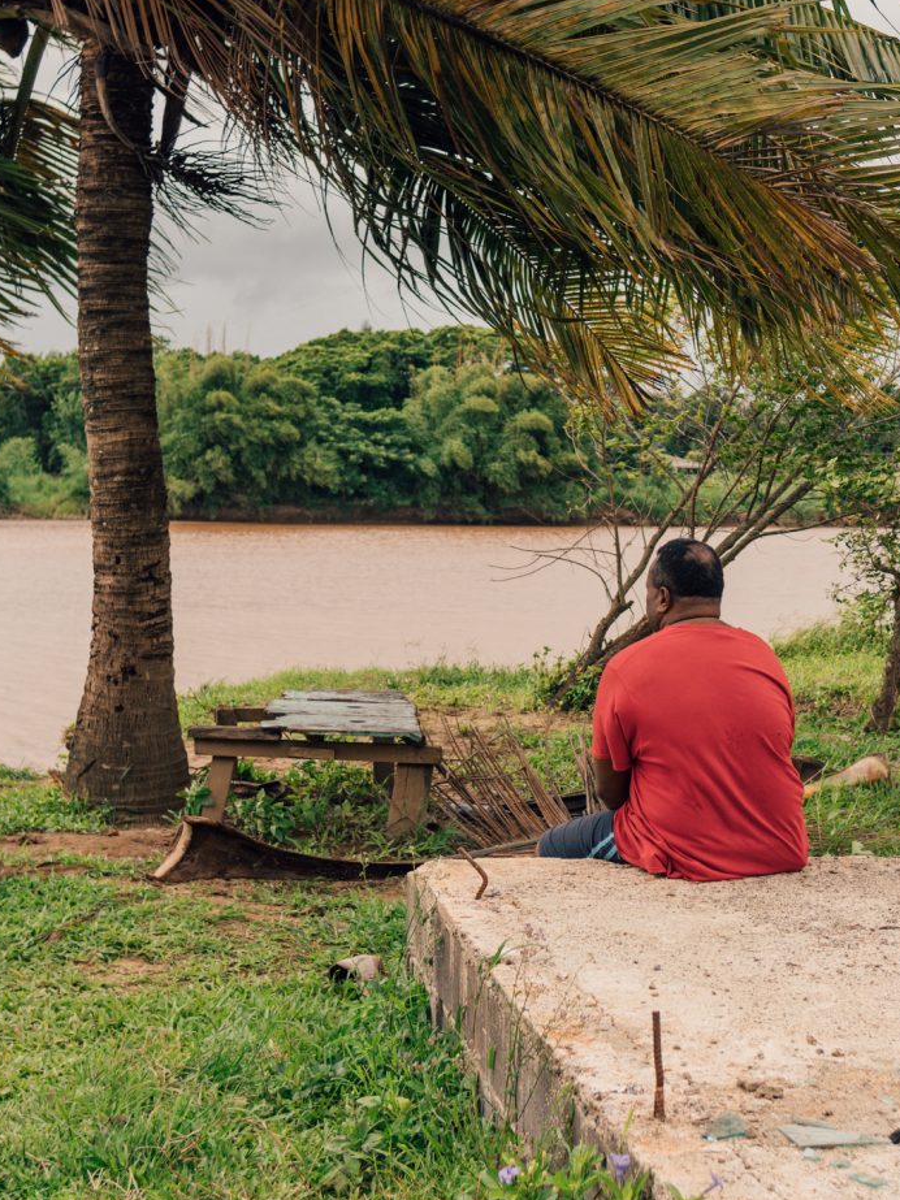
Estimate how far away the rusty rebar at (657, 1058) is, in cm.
244.3
